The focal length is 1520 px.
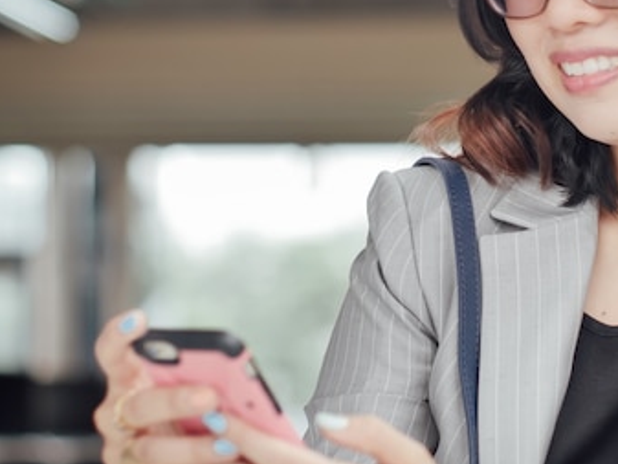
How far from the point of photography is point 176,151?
1308cm

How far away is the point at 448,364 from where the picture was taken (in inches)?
64.8

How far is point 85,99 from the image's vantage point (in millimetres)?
12673

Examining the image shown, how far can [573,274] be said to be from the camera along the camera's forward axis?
66.9 inches

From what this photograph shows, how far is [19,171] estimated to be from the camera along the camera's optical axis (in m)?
13.2

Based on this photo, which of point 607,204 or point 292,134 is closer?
point 607,204

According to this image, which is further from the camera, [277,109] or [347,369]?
[277,109]

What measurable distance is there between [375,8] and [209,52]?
1411 mm

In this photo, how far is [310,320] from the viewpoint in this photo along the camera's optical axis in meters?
13.4

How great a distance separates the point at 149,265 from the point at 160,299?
33 cm

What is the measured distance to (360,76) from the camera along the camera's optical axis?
485 inches

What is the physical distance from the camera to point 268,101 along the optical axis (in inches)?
491

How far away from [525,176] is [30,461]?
16.9 feet

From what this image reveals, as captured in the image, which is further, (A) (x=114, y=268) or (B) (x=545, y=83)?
(A) (x=114, y=268)

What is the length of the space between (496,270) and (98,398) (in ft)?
20.7

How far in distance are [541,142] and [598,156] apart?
70 millimetres

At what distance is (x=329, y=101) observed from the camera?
40.6 feet

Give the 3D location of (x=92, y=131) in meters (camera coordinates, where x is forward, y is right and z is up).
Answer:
(12.80, -1.80, 0.84)

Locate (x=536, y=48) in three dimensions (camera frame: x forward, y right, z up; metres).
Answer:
(1.63, 0.25, 0.20)

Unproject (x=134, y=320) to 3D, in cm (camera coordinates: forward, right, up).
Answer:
(134, -15, -8)

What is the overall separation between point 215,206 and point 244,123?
975mm
